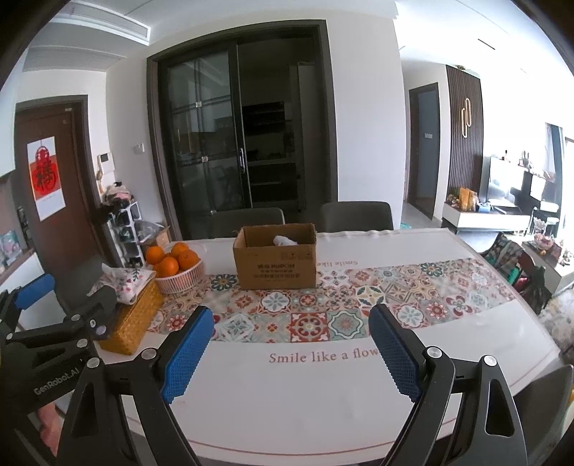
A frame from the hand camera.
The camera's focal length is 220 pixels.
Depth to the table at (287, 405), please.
Measured from the camera, the table at (287, 405) is 34.3 centimeters away.
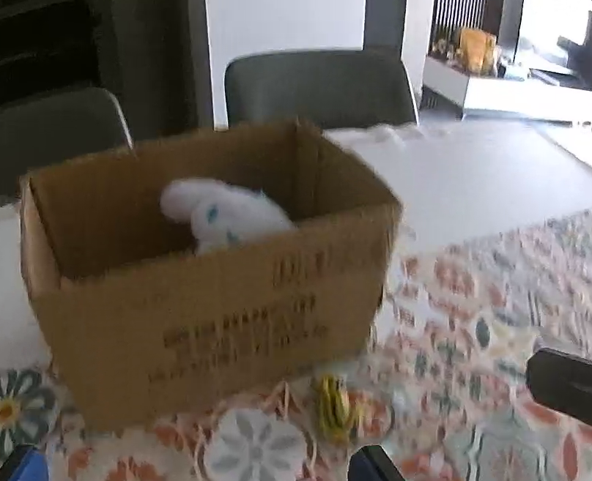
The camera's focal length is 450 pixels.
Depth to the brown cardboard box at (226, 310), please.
Measured from the camera, the brown cardboard box at (226, 310) is 26.5 centimeters away.
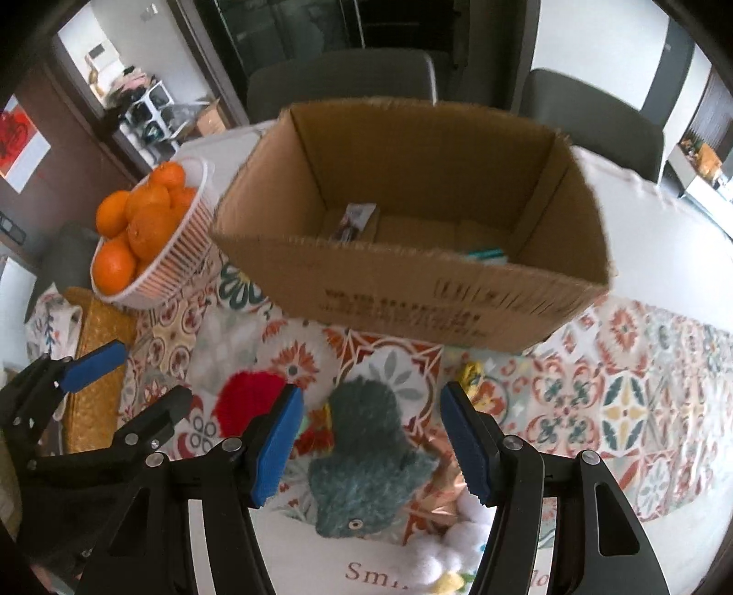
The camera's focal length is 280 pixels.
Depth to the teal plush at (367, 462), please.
Measured from the camera, the teal plush at (367, 462) is 18.8 centimeters away.
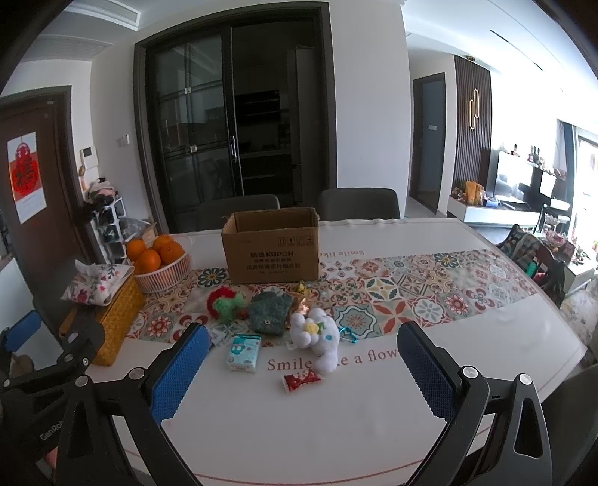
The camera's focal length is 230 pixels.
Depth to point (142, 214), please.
Measured from the camera, point (142, 214) is 166.6 centimeters away.
